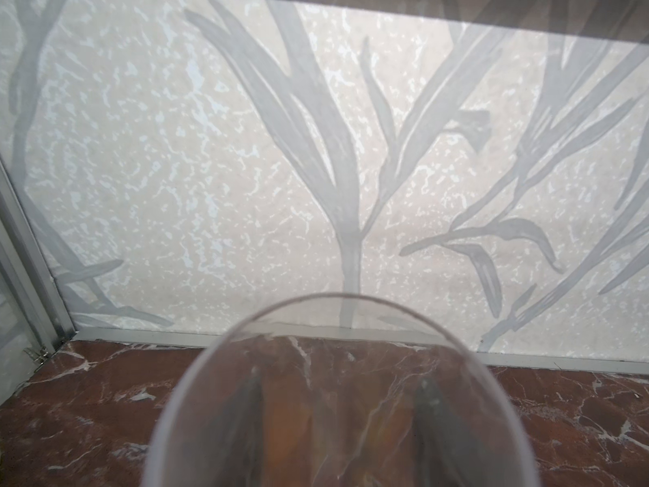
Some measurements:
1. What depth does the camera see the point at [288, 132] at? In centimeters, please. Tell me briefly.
Around 28.0 cm.
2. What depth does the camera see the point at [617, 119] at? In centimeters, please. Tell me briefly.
Around 26.1 cm.
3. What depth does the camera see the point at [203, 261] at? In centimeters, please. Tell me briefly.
Around 34.8 cm.
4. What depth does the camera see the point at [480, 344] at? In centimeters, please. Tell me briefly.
Around 38.8 cm.
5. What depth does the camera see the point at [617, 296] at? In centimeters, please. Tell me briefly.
Around 34.8 cm.
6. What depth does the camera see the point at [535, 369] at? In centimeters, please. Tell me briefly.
Around 34.7 cm.
